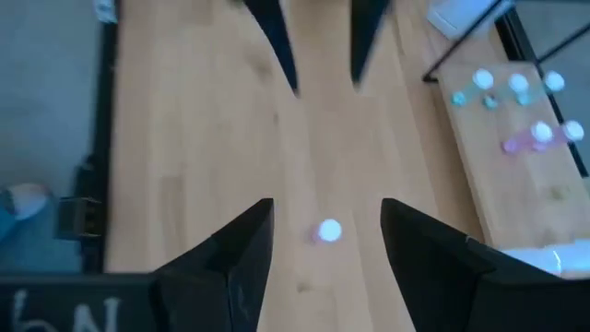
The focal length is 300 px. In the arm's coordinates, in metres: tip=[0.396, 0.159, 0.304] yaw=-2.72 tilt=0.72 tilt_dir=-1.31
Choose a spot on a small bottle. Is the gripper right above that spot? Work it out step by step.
Small bottle: pixel (531, 139)
Going straight down, the gripper lands at: (268, 254)
Offset right in the image ≈ 0.359 m
Offset up in the image ≈ 0.153 m
Image right, in the arm's axes = (cos(yaw), sin(yaw)) = (cos(-2.72), sin(-2.72)) = (-0.912, -0.409)
Image up, in the arm's axes = (-sin(yaw), cos(yaw)) = (0.409, -0.912)
Move = offset right × image right + offset up × image up = 0.359 × (-0.912, -0.409) + 0.153 × (0.409, -0.912) = (-0.265, -0.286) m
Goal = tip + move = (0.396, 0.159) + (-0.265, -0.286) = (0.131, -0.127) m
Distance to move = √((-0.265)² + (-0.286)²) = 0.390 m
Lined up (within 0.02 m)? 0.390 ≥ 0.02, so no
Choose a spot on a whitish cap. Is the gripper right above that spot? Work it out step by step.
Whitish cap: pixel (482, 77)
Going straight down, the gripper lands at: (268, 254)
Offset right in the image ≈ 0.294 m
Offset up in the image ≈ 0.243 m
Image right, in the arm's axes = (cos(yaw), sin(yaw)) = (cos(-2.72), sin(-2.72)) = (-0.912, -0.409)
Image up, in the arm's axes = (-sin(yaw), cos(yaw)) = (0.409, -0.912)
Move = offset right × image right + offset up × image up = 0.294 × (-0.912, -0.409) + 0.243 × (0.409, -0.912) = (-0.169, -0.342) m
Goal = tip + move = (0.396, 0.159) + (-0.169, -0.342) = (0.227, -0.183) m
Distance to move = √((-0.169)² + (-0.342)²) = 0.381 m
Lined up (within 0.02 m)? 0.381 ≥ 0.02, so no
